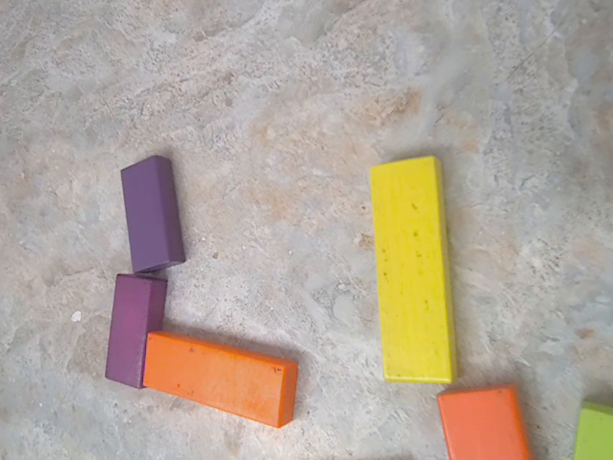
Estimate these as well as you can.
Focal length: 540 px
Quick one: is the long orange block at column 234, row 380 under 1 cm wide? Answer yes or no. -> No
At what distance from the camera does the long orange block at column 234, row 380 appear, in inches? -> ~11.0 in
